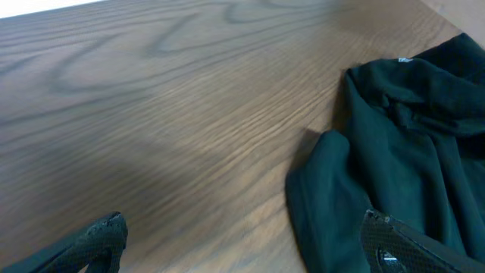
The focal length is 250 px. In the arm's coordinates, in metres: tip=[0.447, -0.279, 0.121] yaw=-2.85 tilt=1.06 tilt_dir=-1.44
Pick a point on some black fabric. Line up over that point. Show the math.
Black fabric: pixel (399, 166)
Going straight down, the gripper lands at: (198, 261)
Offset right in the picture ≈ 0.196 m
Offset up in the picture ≈ 0.094 m
Picture right, in the arm's axes = (cos(yaw), sin(yaw)) = (cos(-2.85), sin(-2.85)) = (-0.958, -0.287)
Picture up, in the arm's axes = (-sin(yaw), cos(yaw)) = (0.287, -0.958)
Move = offset right × picture right + offset up × picture up = 0.196 × (-0.958, -0.287) + 0.094 × (0.287, -0.958) = (-0.161, -0.146) m
New position = tip + move = (0.447, -0.279) + (-0.161, -0.146) = (0.286, -0.425) m
Distance to move = √((-0.161)² + (-0.146)²) = 0.217 m
Lined up before the move (within 0.02 m)? 0.217 ≥ 0.02, so no
